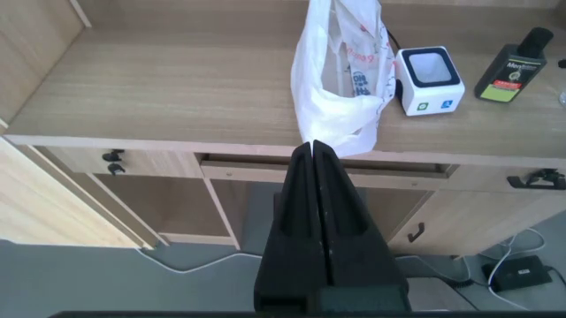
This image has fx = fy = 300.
The breadth of the small dark bottle is about 0.073 m.
In the real scene, the small dark bottle at x=519, y=62 and the bag at x=342, y=70 are separated by 0.299 m, point to point.
